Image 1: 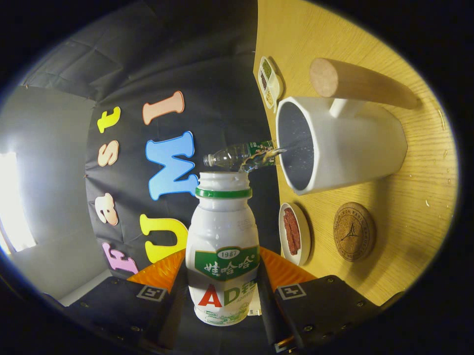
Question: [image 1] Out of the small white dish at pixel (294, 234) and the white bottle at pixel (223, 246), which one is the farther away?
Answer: small white dish

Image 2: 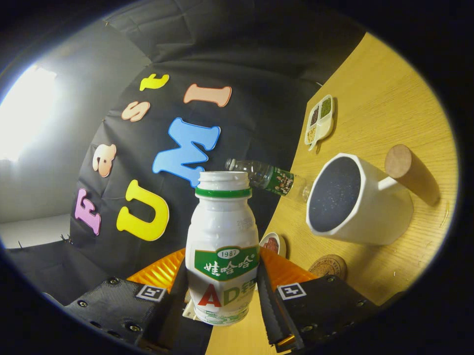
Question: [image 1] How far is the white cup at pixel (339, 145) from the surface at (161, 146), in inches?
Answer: 35.3

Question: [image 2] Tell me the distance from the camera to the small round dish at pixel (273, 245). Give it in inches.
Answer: 11.8

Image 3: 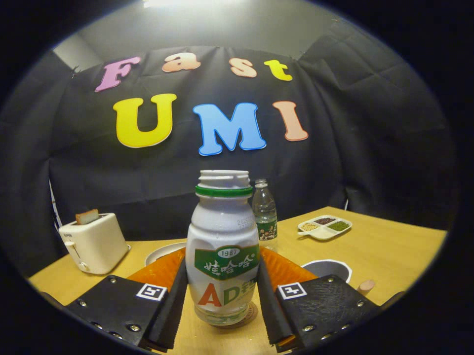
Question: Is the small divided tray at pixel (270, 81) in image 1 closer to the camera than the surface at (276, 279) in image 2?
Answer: no

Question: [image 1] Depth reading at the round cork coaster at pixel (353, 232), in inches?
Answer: 5.0

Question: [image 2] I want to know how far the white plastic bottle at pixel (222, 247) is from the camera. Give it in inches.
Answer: 3.5

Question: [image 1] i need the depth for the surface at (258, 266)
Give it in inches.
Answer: 4.2

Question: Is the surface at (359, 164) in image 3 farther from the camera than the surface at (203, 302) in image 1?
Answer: yes

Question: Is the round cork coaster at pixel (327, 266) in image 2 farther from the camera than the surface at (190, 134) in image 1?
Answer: no

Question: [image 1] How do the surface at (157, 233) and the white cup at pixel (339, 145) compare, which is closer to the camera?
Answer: white cup at pixel (339, 145)

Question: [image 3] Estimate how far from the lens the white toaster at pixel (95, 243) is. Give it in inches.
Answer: 9.2

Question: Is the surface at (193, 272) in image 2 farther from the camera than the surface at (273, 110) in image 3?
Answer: no

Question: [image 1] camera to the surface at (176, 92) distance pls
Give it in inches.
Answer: 32.5

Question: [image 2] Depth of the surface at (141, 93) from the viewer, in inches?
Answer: 35.4

